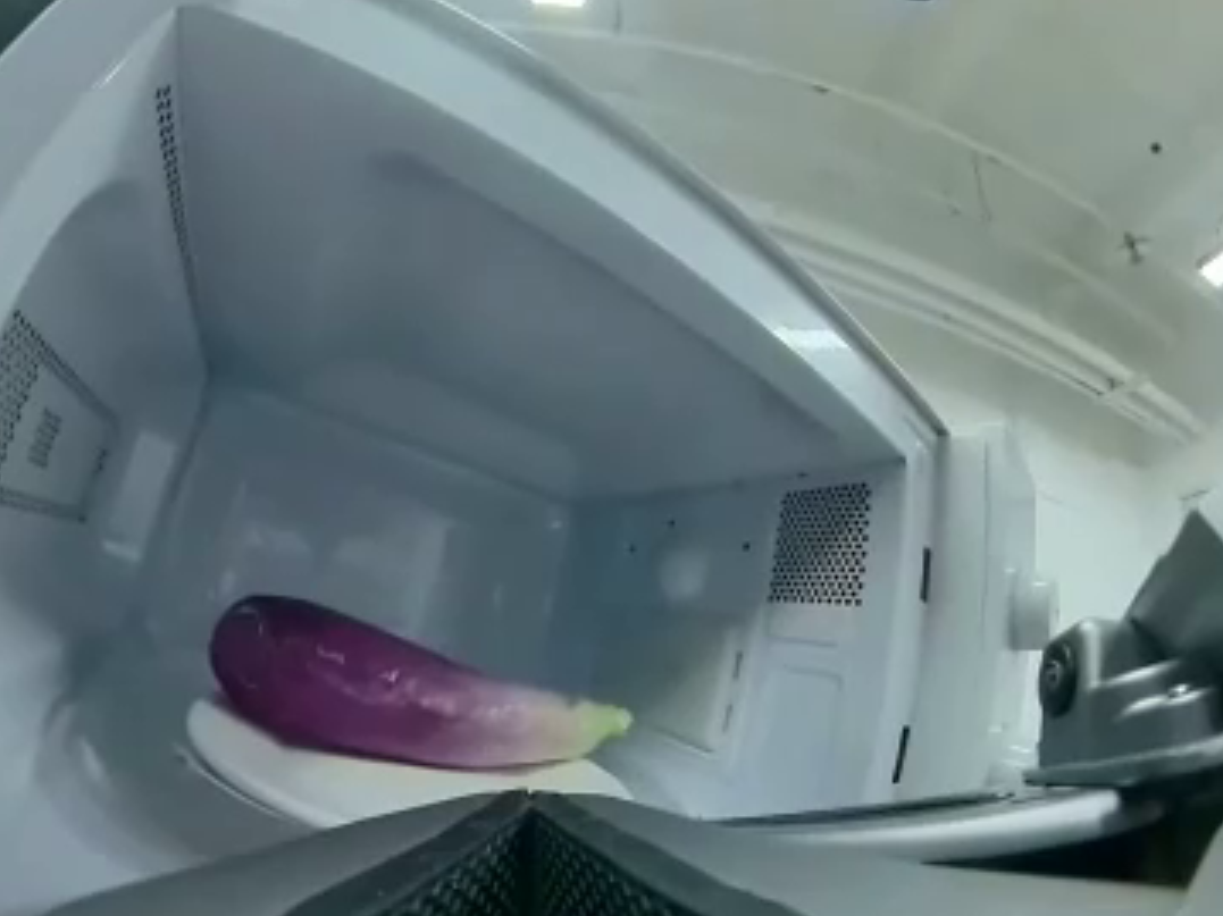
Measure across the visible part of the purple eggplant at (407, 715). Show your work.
Real size ≈ 3.8 cm
Edges: (394, 757), (430, 651)
Size in the image = sqrt((430 - 394)^2 + (757 - 651)^2) = 112 px
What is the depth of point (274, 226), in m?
0.139
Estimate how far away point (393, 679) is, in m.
0.162
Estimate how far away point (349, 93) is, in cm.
8.9
